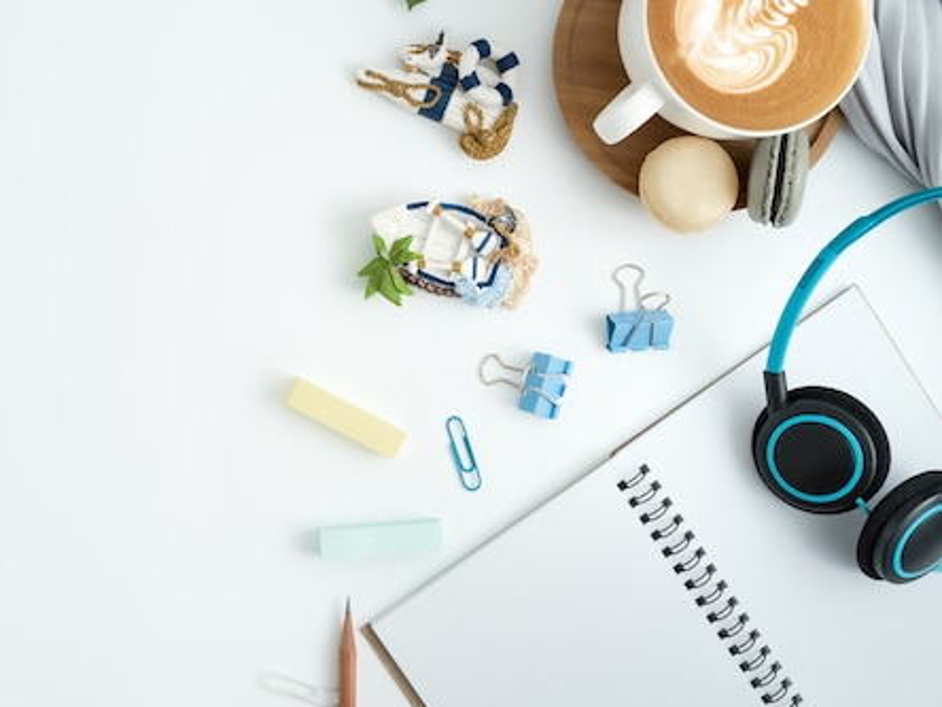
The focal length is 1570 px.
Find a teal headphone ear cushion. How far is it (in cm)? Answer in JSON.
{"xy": [822, 451], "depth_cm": 67.0}
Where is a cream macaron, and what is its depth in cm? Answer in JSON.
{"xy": [688, 183], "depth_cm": 65.9}
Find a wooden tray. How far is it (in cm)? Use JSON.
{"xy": [605, 73], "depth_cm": 68.5}
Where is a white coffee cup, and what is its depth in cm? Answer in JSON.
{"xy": [741, 24], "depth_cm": 64.1}
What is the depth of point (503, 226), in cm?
68.6
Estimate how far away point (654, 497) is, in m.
0.689
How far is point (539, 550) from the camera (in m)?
0.689
